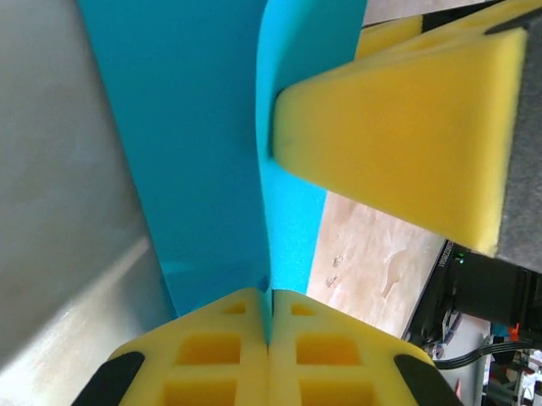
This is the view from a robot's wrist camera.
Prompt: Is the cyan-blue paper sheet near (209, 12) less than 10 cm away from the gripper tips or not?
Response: yes

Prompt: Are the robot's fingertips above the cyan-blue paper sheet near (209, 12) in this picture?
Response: no

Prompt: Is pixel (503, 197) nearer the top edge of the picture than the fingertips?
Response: yes

